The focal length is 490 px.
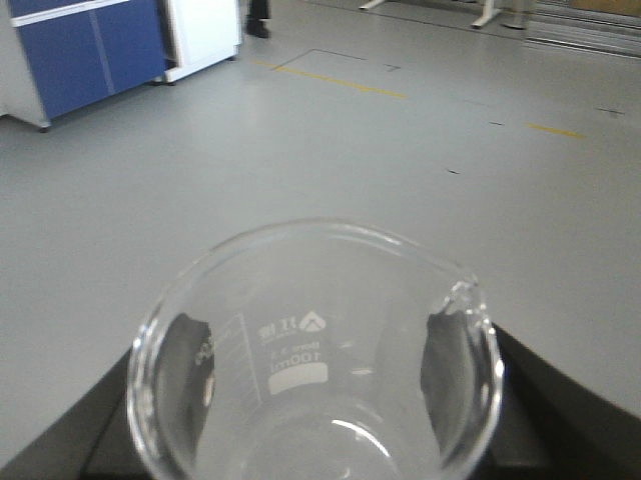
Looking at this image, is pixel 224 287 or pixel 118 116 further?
pixel 118 116

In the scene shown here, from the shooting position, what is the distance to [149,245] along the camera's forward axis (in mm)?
1768

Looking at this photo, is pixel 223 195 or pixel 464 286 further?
pixel 223 195

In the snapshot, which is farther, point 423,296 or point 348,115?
point 348,115

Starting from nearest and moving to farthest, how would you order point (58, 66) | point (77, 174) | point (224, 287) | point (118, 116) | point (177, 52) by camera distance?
point (224, 287), point (77, 174), point (58, 66), point (118, 116), point (177, 52)

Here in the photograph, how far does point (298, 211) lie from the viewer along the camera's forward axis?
1949 mm

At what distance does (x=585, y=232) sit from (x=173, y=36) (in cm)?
236.7

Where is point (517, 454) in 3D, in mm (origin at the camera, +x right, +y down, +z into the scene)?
(36, 42, 91)

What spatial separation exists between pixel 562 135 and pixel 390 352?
2728 mm

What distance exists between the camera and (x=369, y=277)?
0.160 meters

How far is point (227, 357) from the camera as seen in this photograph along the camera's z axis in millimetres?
146

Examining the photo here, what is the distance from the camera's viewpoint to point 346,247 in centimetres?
15.5

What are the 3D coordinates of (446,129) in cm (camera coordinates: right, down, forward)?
(65.7, -48.8, 257.9)

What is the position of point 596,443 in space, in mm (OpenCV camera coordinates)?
(44, 35, 79)

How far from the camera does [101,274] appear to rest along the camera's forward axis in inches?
64.55

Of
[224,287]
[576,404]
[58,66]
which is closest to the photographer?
[576,404]

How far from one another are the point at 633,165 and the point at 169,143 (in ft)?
7.159

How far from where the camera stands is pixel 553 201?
2065mm

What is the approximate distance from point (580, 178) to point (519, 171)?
260 millimetres

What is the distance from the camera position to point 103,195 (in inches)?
79.45

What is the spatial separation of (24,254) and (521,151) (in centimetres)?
215.3

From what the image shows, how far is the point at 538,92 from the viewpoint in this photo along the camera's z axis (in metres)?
3.018

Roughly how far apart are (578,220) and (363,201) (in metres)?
0.844
